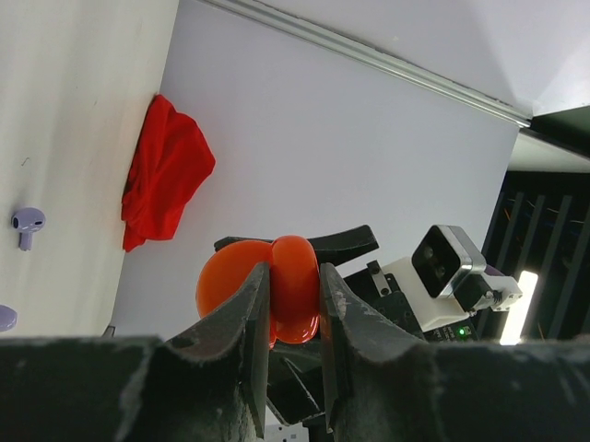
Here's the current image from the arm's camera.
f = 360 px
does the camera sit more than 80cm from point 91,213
Nope
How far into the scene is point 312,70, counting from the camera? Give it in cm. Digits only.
80.6
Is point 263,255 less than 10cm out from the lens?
Nope
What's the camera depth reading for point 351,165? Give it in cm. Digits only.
86.6
